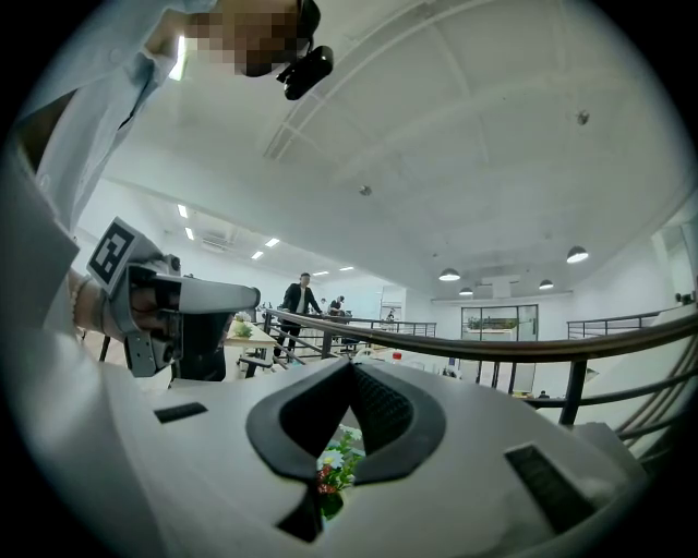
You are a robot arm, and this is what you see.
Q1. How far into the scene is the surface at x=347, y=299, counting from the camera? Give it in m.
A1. 6.27 meters

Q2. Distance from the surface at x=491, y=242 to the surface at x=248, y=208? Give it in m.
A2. 5.92 meters

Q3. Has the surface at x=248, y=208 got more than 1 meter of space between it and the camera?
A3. yes

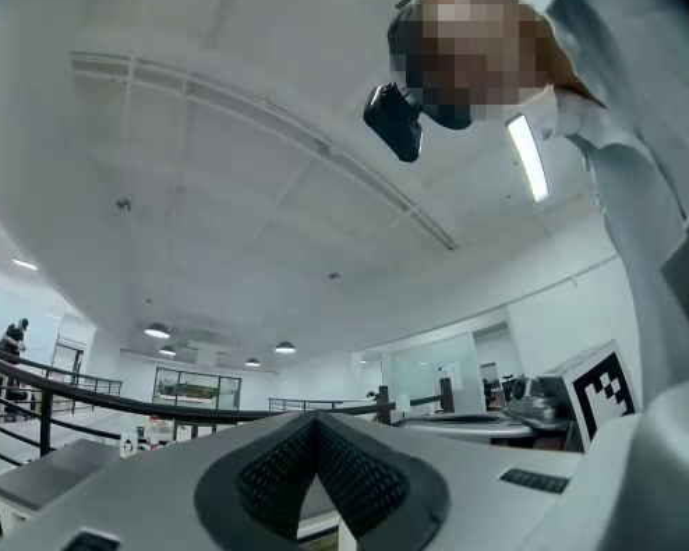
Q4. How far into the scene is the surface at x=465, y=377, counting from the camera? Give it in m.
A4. 4.47 meters

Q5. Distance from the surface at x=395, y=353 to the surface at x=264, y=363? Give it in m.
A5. 4.47 meters

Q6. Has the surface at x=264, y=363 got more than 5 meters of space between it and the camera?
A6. yes

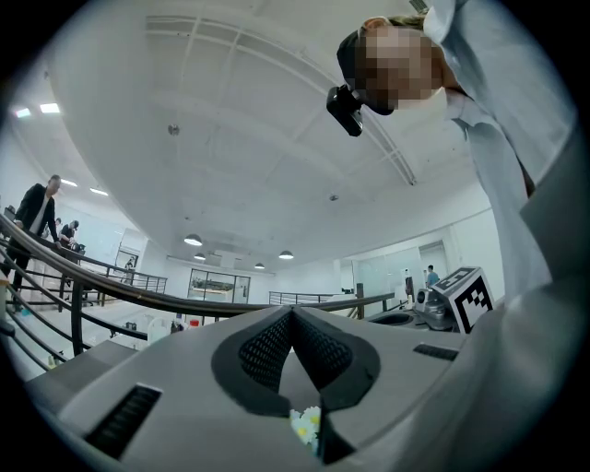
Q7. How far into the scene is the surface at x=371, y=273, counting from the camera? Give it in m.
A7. 5.22 meters

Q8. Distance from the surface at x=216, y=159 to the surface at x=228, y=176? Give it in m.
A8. 0.54 meters

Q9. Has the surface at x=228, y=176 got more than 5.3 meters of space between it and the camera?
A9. no

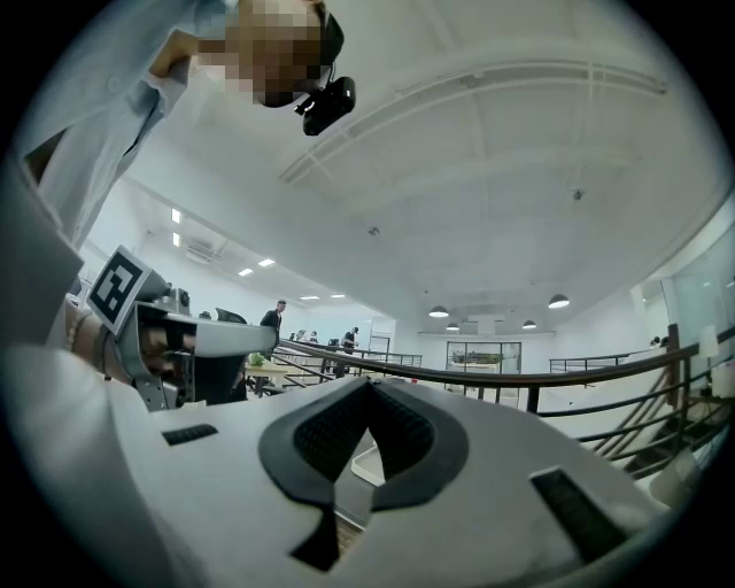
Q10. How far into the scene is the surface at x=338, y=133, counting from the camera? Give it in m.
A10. 1.65 meters

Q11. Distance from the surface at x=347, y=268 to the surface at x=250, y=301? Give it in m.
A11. 5.33 meters

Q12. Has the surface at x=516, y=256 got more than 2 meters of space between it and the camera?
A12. yes

